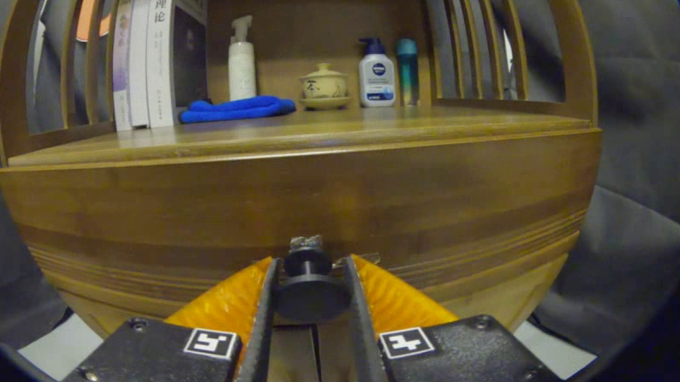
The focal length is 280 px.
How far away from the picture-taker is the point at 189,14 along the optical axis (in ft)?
0.931

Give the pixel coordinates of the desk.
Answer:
(359, 131)

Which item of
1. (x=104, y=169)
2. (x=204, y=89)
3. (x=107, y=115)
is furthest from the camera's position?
(x=204, y=89)

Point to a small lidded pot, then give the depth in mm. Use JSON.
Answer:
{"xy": [324, 85], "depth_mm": 375}

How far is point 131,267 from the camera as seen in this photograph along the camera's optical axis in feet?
0.446

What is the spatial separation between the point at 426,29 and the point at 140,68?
19.38 inches

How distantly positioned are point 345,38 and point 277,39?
0.121 metres

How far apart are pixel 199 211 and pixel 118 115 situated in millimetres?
292

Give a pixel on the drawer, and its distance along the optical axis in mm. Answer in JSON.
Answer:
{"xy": [187, 224], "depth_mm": 131}

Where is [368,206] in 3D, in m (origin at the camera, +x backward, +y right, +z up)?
(-0.143, 0.015, -0.010)

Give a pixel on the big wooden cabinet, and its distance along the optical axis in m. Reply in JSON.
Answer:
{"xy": [308, 198], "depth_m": 0.136}

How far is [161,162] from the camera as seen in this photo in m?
0.119

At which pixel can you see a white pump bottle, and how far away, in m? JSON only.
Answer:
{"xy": [375, 76], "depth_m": 0.418}

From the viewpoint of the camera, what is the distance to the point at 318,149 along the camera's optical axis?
131 millimetres

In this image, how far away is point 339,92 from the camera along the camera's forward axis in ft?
1.277

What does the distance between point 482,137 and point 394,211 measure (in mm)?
72

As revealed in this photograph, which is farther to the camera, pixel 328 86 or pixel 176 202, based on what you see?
pixel 328 86

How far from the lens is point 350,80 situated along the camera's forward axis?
1.465 ft

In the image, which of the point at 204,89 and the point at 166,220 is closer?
the point at 166,220

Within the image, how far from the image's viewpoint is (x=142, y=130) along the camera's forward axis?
0.254 metres

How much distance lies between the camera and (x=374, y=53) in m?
0.404

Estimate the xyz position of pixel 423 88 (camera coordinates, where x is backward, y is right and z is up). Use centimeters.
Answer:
(-46.9, 16.2, 21.4)

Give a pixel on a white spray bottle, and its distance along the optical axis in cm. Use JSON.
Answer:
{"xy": [241, 66], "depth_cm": 37.0}
